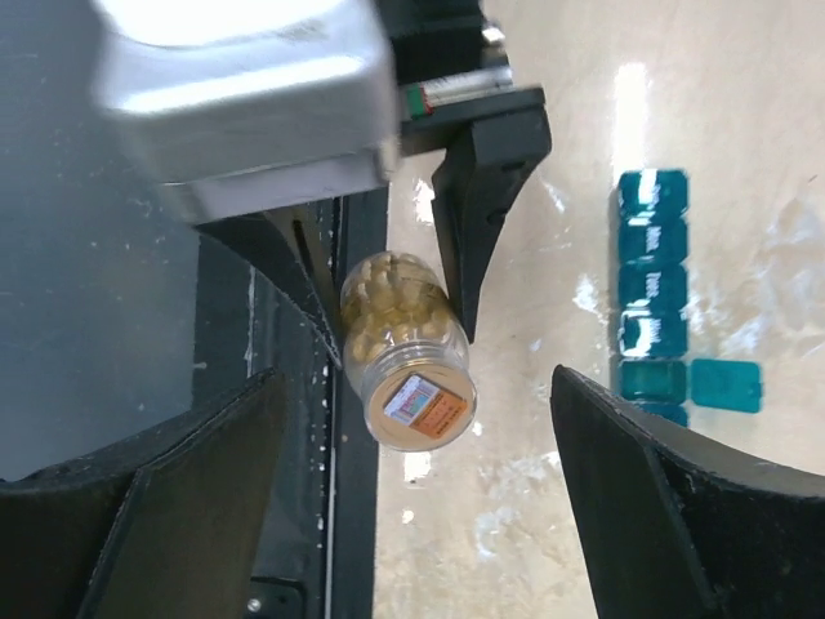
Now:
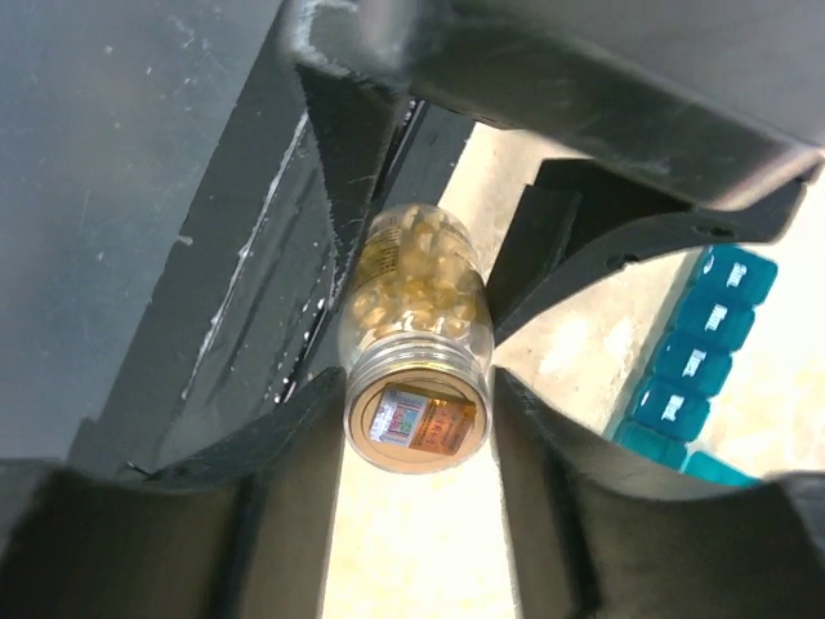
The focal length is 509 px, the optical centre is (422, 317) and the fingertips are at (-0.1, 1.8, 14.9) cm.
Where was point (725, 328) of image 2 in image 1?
[665, 243]
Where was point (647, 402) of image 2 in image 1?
[628, 336]
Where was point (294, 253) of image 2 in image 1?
[289, 339]
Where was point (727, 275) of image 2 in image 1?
[646, 198]
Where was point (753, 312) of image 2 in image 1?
[683, 219]
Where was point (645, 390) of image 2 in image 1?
[622, 326]
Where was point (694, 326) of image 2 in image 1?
[636, 253]
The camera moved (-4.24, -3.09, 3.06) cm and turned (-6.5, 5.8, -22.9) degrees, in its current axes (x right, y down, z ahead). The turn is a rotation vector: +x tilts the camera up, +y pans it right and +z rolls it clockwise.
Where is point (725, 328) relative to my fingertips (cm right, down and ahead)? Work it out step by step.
Match in image 1: (665, 243)
Lens distortion: small
Without the rotation = (665, 243) rotated by (6.5, -5.8, 22.9) degrees = (628, 277)
Shift in x = 628 - 725 = -97 px
Pixels from centre = 628 - 422 = 206 px
Depth = (focal length * move right - pixels from centre * move ahead) / shift = (509 * (-4.24) - 206 * 3.06) / (-97) = (-2158.16 - 630.36) / (-97) = -2788.52 / (-97) = 28.7 cm
Right of the camera: about 17.2 cm
Down from the camera: about 0.6 cm
From the fingertips = (right, down, depth) - fingertips = (17.2, 0.6, 28.7) - (-0.1, 1.8, 14.9) = (17.3, -1.2, 13.8) cm
If I closed now, would that point be between the fingertips? no
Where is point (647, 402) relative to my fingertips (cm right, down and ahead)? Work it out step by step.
Match in image 1: (628, 336)
Lens distortion: small
Without the rotation = (628, 336) rotated by (6.5, -5.8, 22.9) degrees = (559, 346)
Shift in x = 559 - 647 = -88 px
Pixels from centre = 559 - 422 = 137 px
Depth = (focal length * move right - pixels from centre * move ahead) / shift = (509 * (-4.24) - 137 * 3.06) / (-88) = (-2158.16 - 419.22) / (-88) = -2577.38 / (-88) = 29.3 cm
Right of the camera: about 13.1 cm
Down from the camera: about 5.0 cm
From the fingertips = (right, down, depth) - fingertips = (13.1, 5.0, 29.3) - (-0.1, 1.8, 14.9) = (13.2, 3.2, 14.4) cm
If I closed now, would that point be between the fingertips? no
